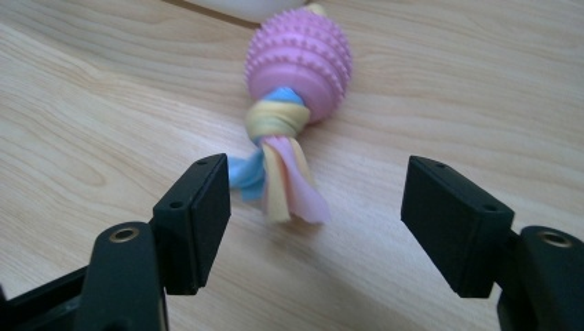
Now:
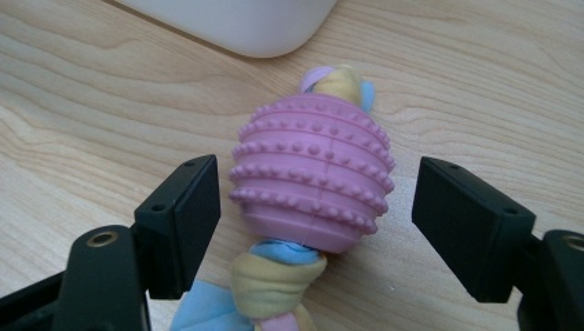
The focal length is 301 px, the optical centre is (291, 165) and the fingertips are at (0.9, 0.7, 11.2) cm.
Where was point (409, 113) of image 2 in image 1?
[372, 57]
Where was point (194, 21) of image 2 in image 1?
out of view
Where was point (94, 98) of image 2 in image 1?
[143, 52]
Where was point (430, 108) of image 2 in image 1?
[388, 54]
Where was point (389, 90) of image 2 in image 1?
[356, 43]
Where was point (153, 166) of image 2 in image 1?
[187, 90]
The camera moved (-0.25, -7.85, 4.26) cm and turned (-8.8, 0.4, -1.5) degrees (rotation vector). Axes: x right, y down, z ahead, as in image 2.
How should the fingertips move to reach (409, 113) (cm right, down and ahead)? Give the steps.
In image 1: (372, 57)
Lens distortion: small
With the camera's turn undone = (372, 57) rotated by (8.8, -0.4, 1.5) degrees = (379, 4)
Disparity in y = 4 - 113 = -109 px
Pixels from centre = 4 - 165 = -161 px
Depth = (focal length · move down - pixels from centre · move ahead) / disparity = (301 · (-7.85) - (-161) · 4.26) / (-109) = (-2362.85 - (-685.86)) / (-109) = -1676.99 / (-109) = 15.4 cm
Right of the camera = (x - centre x) · depth / focal length = (409 - 291) · 15.4 / 301 = 6.0 cm
Down from the camera = (y - centre y) · depth / focal length = (113 - 165) · 15.4 / 301 = -2.7 cm
From the fingertips = (right, down, depth) - fingertips = (6.0, -2.7, 15.4) - (0.9, 0.7, 11.2) = (5.1, -3.4, 4.2) cm
If I closed now, would that point be between the fingertips? no
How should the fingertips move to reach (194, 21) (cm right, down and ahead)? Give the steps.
In image 1: out of view, so can't triangulate
Depth ≈ 14.1 cm
Right of the camera = (x - centre x) · depth / focal length = (194 - 291) · 14.1 / 301 = -4.5 cm
Down from the camera = (y - centre y) · depth / focal length = (21 - 165) · 14.1 / 301 = -6.7 cm
From the fingertips = (right, down, depth) - fingertips = (-4.5, -6.7, 14.1) - (0.9, 0.7, 11.2) = (-5.4, -7.4, 2.9) cm
If I closed now, would that point be between the fingertips? no
